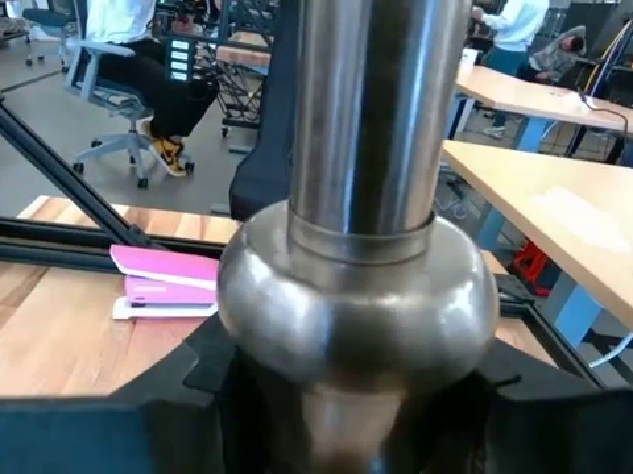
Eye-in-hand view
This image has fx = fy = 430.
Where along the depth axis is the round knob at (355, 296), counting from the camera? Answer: Its depth is about 2.4 inches.
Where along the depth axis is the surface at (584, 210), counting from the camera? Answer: Its depth is about 30.0 inches.
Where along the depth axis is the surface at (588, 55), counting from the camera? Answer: Its depth is about 134.6 inches.
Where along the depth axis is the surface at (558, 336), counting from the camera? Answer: Its depth is about 21.8 inches.
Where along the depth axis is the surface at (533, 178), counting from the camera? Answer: Its depth is about 38.3 inches.
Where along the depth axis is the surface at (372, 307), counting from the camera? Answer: Its depth is about 2.4 inches.
